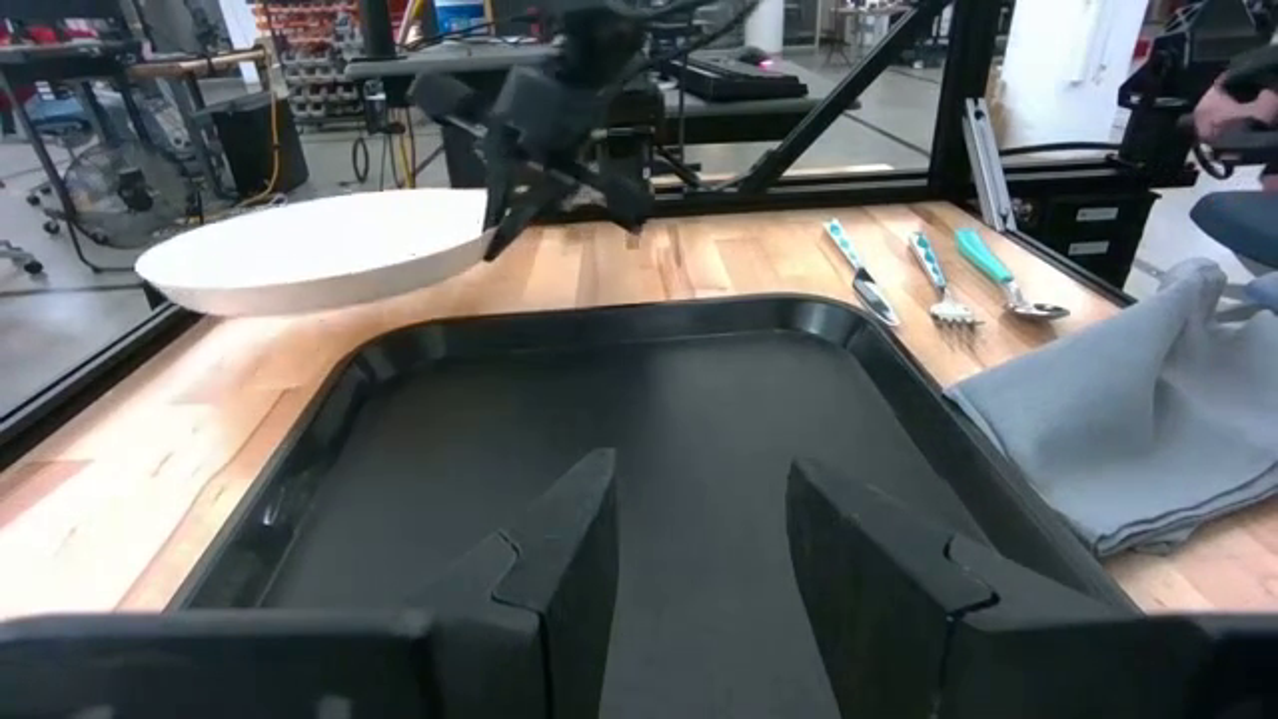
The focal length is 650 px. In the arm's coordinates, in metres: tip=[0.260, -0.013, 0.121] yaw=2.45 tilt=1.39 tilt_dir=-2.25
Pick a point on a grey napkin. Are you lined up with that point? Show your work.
Grey napkin: pixel (1129, 412)
Spot straight below the gripper: below the image
Gap right in the image ~ 0.219 m
Gap up in the image ~ 0.173 m
Image right, in the arm's axes = (cos(yaw), sin(yaw)) = (cos(2.45), sin(2.45)) = (-0.770, 0.638)
Image up, in the arm's axes = (-sin(yaw), cos(yaw)) = (-0.638, -0.770)
Move = gap right * image right + gap up * image up = 0.219 * (-0.770, 0.638) + 0.173 * (-0.638, -0.770) = (-0.279, 0.007) m
New position = tip + move = (0.260, -0.013) + (-0.279, 0.007) = (-0.019, -0.006) m
Length of the move = sqrt((-0.279)**2 + 0.007**2) = 0.279 m
Lined up (within 0.02 m)? 0.279 >= 0.02, so no
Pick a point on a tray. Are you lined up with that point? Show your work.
Tray: pixel (721, 386)
Spot straight below the gripper: below the image
Gap right in the image ~ 0.029 m
Gap up in the image ~ 0.252 m
Image right, in the arm's axes = (cos(yaw), sin(yaw)) = (cos(2.45), sin(2.45)) = (-0.770, 0.638)
Image up, in the arm's axes = (-sin(yaw), cos(yaw)) = (-0.638, -0.770)
Move = gap right * image right + gap up * image up = 0.029 * (-0.770, 0.638) + 0.252 * (-0.638, -0.770) = (-0.183, -0.176) m
New position = tip + move = (0.260, -0.013) + (-0.183, -0.176) = (0.077, -0.189) m
Length of the move = sqrt((-0.183)**2 + (-0.176)**2) = 0.254 m
Lined up (within 0.02 m)? 0.254 >= 0.02, so no
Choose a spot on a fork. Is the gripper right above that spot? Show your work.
Fork: pixel (951, 312)
Spot straight below the gripper: below the image
Gap right in the image ~ 0.209 m
Gap up in the image ~ 0.351 m
Image right, in the arm's axes = (cos(yaw), sin(yaw)) = (cos(2.45), sin(2.45)) = (-0.770, 0.638)
Image up, in the arm's axes = (-sin(yaw), cos(yaw)) = (-0.638, -0.770)
Move = gap right * image right + gap up * image up = 0.209 * (-0.770, 0.638) + 0.351 * (-0.638, -0.770) = (-0.385, -0.137) m
New position = tip + move = (0.260, -0.013) + (-0.385, -0.137) = (-0.125, -0.150) m
Length of the move = sqrt((-0.385)**2 + (-0.137)**2) = 0.409 m
Lined up (within 0.02 m)? 0.409 >= 0.02, so no
